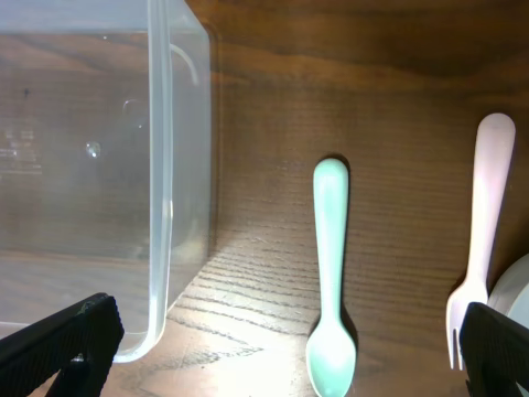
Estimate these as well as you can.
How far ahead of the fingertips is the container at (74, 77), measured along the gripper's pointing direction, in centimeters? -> 18.7 cm.
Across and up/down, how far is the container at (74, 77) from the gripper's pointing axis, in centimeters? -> 14.8 cm to the left and 4.4 cm up.
